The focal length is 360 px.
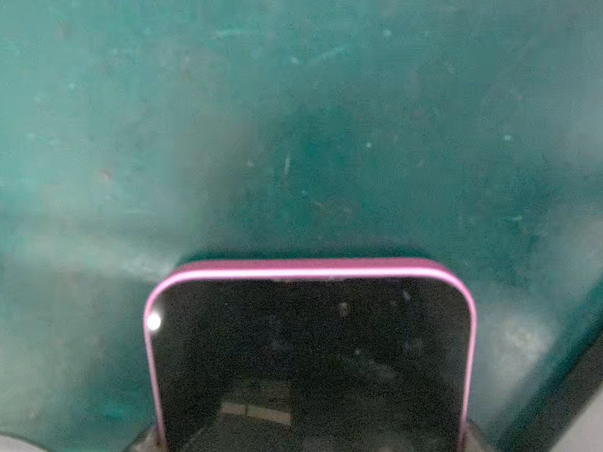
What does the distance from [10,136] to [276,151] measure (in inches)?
2.34

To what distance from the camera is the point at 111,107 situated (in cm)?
7.9

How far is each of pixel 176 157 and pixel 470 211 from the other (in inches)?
2.67

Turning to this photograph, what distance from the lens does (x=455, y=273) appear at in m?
0.086

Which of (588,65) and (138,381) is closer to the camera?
(588,65)

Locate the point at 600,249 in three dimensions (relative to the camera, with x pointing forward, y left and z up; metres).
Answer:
(0.083, -0.070, -0.005)

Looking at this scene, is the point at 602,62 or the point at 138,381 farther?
the point at 138,381

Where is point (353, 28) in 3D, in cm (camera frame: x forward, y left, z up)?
(7.4, -1.1, 3.8)

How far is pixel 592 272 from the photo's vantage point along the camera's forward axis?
0.084m

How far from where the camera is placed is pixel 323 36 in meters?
0.075

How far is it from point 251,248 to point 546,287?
0.235 feet

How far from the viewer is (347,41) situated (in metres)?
0.075

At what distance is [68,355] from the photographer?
94 millimetres

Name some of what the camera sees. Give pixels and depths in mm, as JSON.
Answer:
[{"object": "pink-edged phone", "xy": [310, 371], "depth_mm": 83}]

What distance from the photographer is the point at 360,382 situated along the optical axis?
83mm

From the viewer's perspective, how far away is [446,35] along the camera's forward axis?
0.244 ft
